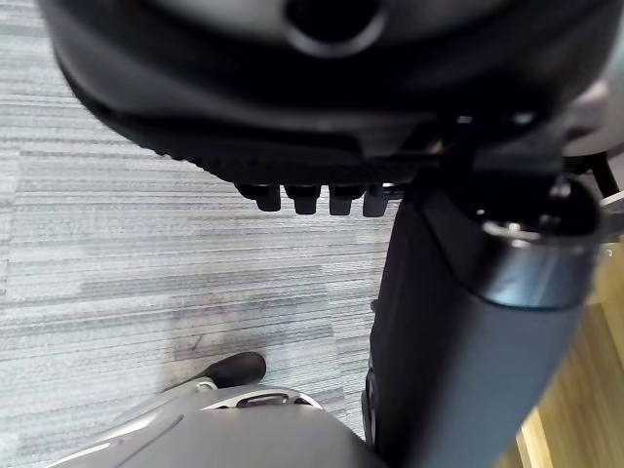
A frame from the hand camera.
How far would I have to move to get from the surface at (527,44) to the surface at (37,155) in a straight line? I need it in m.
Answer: Around 0.718 m, point to point.
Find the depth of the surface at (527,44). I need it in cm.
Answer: About 3.7 cm.
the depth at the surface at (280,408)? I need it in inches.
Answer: 4.3 in, roughly.
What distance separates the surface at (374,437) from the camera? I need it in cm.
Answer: Its depth is about 6.6 cm.
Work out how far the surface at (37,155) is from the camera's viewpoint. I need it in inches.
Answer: Looks like 19.8 in.
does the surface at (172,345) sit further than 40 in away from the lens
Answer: No
